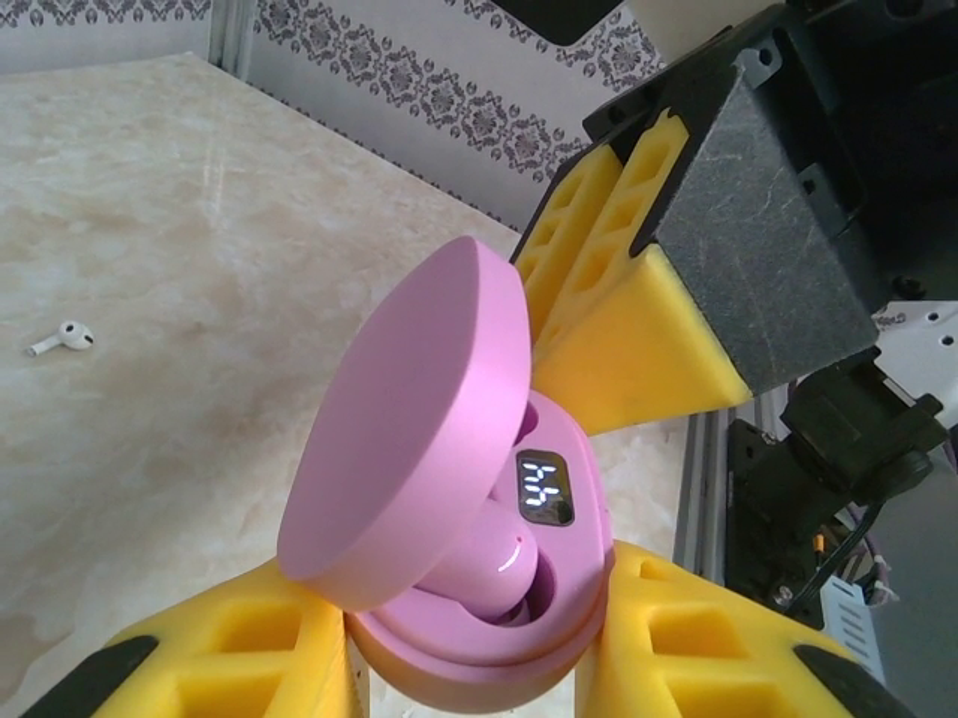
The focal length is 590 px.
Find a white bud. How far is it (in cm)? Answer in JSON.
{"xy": [65, 340], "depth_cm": 34.2}
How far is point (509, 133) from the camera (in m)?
0.715
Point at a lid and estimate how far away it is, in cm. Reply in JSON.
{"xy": [406, 406], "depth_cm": 6.6}
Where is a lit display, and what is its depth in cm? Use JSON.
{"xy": [544, 486], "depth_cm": 9.1}
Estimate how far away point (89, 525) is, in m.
0.281
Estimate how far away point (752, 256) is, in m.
0.105
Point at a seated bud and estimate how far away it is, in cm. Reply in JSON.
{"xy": [502, 564], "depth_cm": 7.3}
